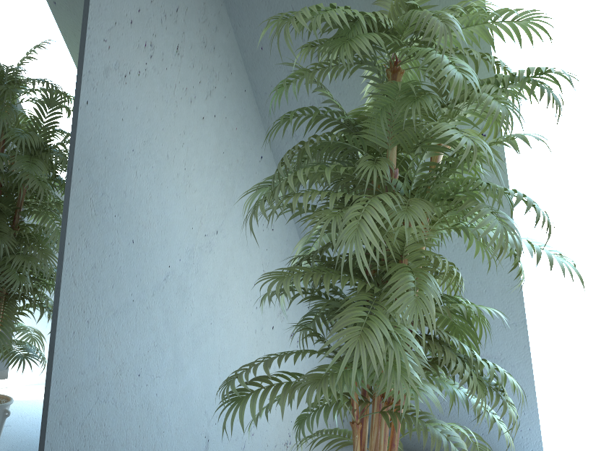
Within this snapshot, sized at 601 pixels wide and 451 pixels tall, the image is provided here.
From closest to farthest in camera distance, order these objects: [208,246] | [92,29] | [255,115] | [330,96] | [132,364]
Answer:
[330,96]
[92,29]
[132,364]
[208,246]
[255,115]

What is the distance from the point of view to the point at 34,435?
2133mm

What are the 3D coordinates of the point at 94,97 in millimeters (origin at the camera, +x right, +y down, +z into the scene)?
(-717, -447, 2261)

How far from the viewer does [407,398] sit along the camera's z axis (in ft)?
5.00

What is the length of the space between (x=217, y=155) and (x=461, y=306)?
4.55ft

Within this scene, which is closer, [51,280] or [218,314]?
[51,280]

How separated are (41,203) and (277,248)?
1.28 m

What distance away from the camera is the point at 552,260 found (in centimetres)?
162

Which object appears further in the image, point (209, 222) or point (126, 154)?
point (209, 222)

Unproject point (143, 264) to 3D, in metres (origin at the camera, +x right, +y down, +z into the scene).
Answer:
(-0.60, 0.15, 2.47)

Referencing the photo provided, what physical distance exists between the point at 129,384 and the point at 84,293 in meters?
0.42

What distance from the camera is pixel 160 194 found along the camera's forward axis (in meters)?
2.52

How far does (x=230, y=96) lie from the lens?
2.83 metres

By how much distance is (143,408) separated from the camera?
8.19ft

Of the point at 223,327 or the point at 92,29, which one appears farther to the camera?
the point at 223,327

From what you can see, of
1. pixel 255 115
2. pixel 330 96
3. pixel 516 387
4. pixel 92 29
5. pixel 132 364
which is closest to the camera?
pixel 516 387

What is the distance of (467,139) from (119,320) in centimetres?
150

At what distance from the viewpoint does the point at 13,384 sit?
81.4 inches

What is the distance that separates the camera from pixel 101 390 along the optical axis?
91.7 inches

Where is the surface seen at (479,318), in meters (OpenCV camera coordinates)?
(0.55, 0.29, 1.96)

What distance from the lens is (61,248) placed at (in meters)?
2.19

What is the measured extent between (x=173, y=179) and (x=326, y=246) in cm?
97

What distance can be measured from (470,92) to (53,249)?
1432 mm
